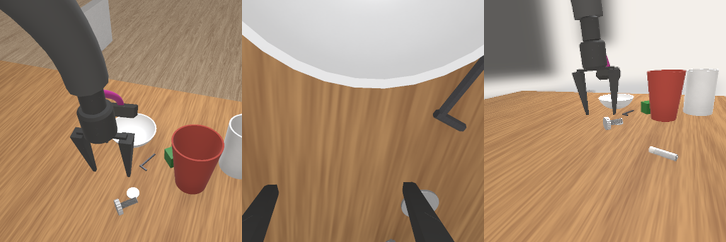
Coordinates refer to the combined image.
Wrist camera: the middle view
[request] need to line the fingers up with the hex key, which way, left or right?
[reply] right
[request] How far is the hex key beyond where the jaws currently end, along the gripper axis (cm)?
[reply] 1.1
